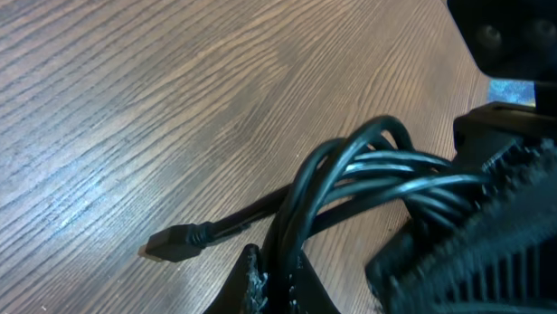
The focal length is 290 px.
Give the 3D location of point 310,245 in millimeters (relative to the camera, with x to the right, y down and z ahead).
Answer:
(32, 88, 291)

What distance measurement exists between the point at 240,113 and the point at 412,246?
21.7 cm

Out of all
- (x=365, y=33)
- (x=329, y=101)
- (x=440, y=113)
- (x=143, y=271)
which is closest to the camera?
(x=143, y=271)

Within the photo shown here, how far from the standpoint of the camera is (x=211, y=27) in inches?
11.79

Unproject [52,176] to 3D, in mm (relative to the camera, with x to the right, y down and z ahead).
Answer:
(-151, 13, 195)

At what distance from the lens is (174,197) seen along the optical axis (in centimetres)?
23.4

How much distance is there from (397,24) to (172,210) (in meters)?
0.497

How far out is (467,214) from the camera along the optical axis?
3.91 inches

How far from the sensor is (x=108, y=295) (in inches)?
7.62

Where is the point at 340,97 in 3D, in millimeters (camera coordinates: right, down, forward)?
(80, -77, 378)

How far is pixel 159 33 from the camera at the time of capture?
0.877ft

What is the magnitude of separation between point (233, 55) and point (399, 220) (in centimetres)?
28.2

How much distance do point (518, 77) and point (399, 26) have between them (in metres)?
0.476

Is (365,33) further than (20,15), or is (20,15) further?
(365,33)

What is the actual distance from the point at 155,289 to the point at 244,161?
126mm

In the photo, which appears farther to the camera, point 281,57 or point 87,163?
point 281,57

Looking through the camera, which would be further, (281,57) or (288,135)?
(281,57)

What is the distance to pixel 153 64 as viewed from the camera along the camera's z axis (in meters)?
0.256

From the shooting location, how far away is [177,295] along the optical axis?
0.215 m

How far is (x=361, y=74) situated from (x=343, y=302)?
0.971 feet

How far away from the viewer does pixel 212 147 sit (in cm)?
26.3

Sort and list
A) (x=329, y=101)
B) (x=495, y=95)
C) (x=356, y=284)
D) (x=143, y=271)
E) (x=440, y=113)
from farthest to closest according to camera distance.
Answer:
(x=495, y=95), (x=440, y=113), (x=329, y=101), (x=356, y=284), (x=143, y=271)

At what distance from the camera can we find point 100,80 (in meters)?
0.229
